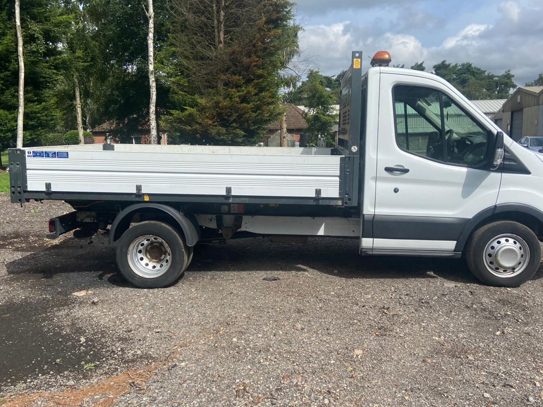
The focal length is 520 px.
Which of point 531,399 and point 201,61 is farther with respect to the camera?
point 201,61

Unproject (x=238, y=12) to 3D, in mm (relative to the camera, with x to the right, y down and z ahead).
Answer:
(-1588, -9264, 25568)

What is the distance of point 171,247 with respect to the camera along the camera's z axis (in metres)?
6.38

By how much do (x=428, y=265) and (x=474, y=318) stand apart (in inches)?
77.2

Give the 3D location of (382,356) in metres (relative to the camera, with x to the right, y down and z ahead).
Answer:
(0.97, 1.35, 4.56)

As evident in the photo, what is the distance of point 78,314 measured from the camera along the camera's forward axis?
18.6ft

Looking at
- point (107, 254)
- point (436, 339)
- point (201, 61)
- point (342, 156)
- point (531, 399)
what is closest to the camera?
point (531, 399)

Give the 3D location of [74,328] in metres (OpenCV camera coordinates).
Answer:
(-1.98, 1.26, 5.30)

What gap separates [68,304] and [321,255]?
3.71 meters

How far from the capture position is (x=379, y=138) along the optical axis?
615cm

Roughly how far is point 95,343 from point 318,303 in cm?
238

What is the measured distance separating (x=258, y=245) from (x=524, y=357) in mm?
4971

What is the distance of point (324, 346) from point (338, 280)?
6.54 feet

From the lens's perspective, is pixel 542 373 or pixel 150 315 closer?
pixel 542 373

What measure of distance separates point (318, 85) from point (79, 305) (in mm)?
24735

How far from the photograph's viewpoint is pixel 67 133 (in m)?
51.4

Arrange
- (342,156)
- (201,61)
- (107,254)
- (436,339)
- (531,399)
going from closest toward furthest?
(531,399), (436,339), (342,156), (107,254), (201,61)

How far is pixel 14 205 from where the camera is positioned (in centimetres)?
1272

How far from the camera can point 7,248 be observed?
28.8ft

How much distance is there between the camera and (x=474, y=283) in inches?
255

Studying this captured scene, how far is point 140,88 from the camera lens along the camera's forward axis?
1235 inches

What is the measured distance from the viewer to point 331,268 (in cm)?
729
